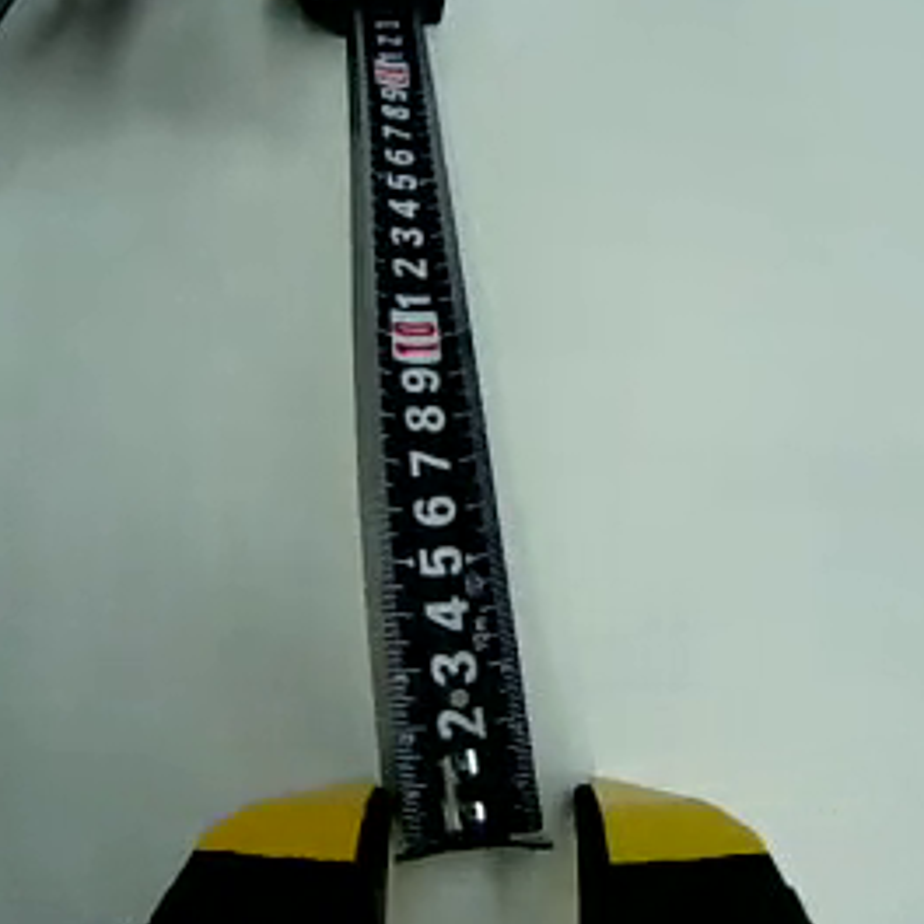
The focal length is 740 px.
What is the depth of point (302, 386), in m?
0.17
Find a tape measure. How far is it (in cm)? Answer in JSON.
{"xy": [449, 673], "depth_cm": 12.0}
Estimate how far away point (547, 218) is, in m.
0.18
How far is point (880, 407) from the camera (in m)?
0.16
